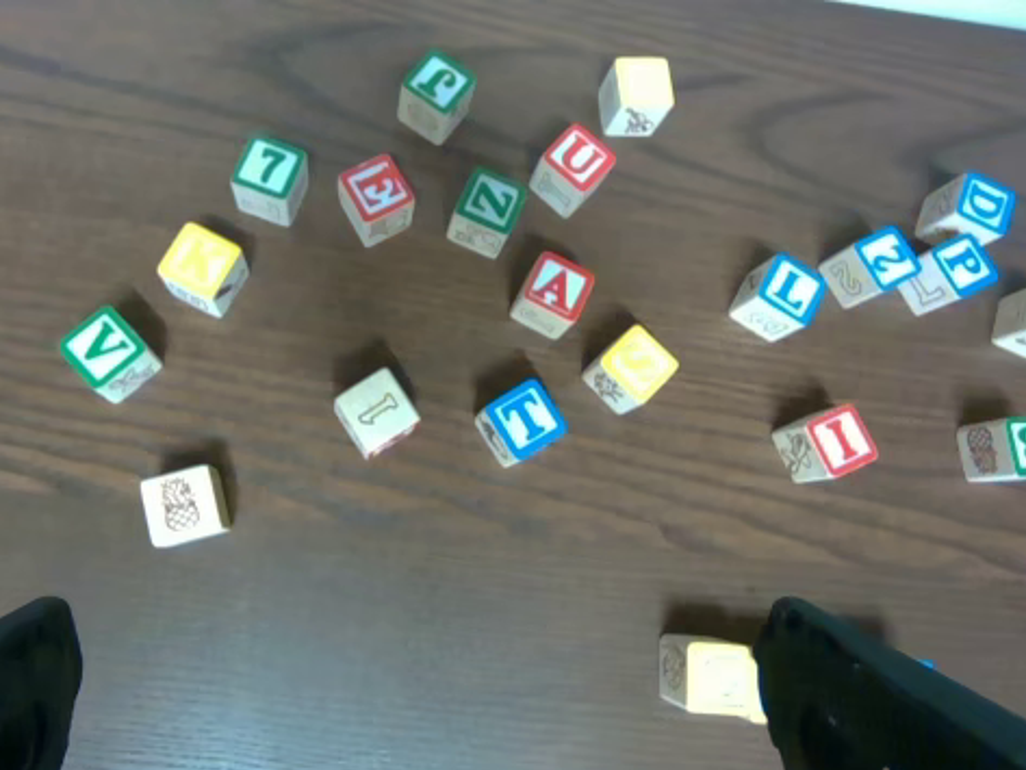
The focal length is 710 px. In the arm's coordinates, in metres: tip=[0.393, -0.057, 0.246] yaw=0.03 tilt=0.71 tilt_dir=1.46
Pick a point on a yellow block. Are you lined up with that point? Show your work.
Yellow block: pixel (202, 257)
Where the gripper would land if lowered straight down: (348, 589)
Gap right in the image ≈ -0.074 m
Gap up in the image ≈ 0.153 m
Image right, in the arm's axes = (cos(yaw), sin(yaw)) = (cos(0.03), sin(0.03)) = (1.000, 0.030)
Image up, in the arm's axes = (-sin(yaw), cos(yaw)) = (-0.030, 1.000)
Move = gap right * image right + gap up * image up = -0.074 * (1.000, 0.030) + 0.153 * (-0.030, 1.000) = (-0.079, 0.151) m
Goal = tip + move = (0.393, -0.057) + (-0.079, 0.151) = (0.314, 0.094) m
Distance to move = sqrt((-0.079)^2 + 0.151^2) = 0.170 m
Lined up (within 0.02 m)? 0.170 >= 0.02, so no
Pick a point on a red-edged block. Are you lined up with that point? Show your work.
Red-edged block: pixel (838, 434)
Where the gripper would land if lowered straight down: (348, 589)
Gap right in the image ≈ 0.239 m
Gap up in the image ≈ 0.075 m
Image right, in the arm's axes = (cos(yaw), sin(yaw)) = (cos(0.03), sin(0.03)) = (1.000, 0.030)
Image up, in the arm's axes = (-sin(yaw), cos(yaw)) = (-0.030, 1.000)
Move = gap right * image right + gap up * image up = 0.239 * (1.000, 0.030) + 0.075 * (-0.030, 1.000) = (0.237, 0.082) m
Goal = tip + move = (0.393, -0.057) + (0.237, 0.082) = (0.630, 0.025) m
Distance to move = sqrt(0.237^2 + 0.082^2) = 0.251 m
Lined up (within 0.02 m)? 0.251 >= 0.02, so no
